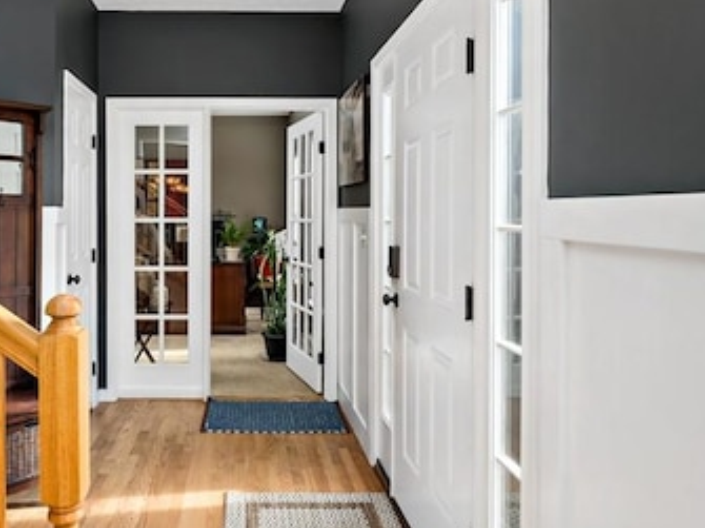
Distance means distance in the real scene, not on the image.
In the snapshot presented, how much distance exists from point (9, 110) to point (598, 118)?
2.55 metres

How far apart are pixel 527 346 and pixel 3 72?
2723mm

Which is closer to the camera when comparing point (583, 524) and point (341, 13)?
point (583, 524)

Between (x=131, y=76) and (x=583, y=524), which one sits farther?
(x=131, y=76)

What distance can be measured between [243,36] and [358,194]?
1.44 m

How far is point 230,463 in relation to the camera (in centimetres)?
337

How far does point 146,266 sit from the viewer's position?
4.45 metres

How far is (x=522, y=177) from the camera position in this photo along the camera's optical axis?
1.67 meters

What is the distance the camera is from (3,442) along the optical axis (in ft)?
4.00

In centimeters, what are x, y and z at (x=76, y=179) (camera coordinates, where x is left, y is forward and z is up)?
(161, 377, 49)

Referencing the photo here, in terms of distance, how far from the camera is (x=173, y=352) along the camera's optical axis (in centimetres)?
451

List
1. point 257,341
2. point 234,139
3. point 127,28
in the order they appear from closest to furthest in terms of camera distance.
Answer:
1. point 127,28
2. point 257,341
3. point 234,139

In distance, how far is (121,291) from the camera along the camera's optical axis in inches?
172

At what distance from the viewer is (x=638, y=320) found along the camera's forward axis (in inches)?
47.6

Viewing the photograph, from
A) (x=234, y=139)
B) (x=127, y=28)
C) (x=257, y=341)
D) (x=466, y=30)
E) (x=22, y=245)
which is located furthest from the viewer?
(x=234, y=139)

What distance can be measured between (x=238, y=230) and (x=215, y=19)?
351 cm

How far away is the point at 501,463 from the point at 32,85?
2.69 metres

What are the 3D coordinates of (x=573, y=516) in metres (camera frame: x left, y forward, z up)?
(-0.42, 1.46, -0.49)

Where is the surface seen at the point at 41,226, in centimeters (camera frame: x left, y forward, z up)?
(147, 303, 18)

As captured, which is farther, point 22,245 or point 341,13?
point 341,13

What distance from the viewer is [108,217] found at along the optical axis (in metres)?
4.30

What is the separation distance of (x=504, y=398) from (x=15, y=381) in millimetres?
2217

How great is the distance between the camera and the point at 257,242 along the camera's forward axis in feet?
25.1
